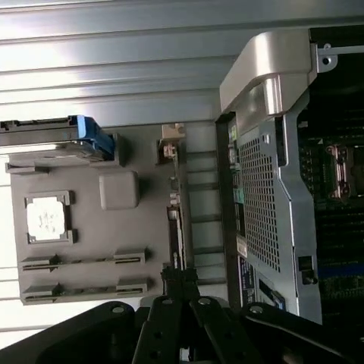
**Question:** Pixel column 278, row 116 is how far from the camera?
(A) 360 millimeters
(B) 227 millimeters
**Answer:** (B)

**Question:** From where this photo was taken, how far away is the expansion card at column 177, row 220?
(A) 613 millimeters
(B) 422 millimeters
(C) 890 millimeters
(D) 290 millimeters
**Answer:** (D)

**Question:** In terms of distance to the camera, which is greater: pixel column 239, row 345 or the ram at column 83, row 260?
(A) pixel column 239, row 345
(B) the ram at column 83, row 260
**Answer:** (B)

**Question:** Check whether the distance from the camera to pixel column 327, row 249 is below 480 millimeters.
(A) Yes
(B) No
**Answer:** (A)

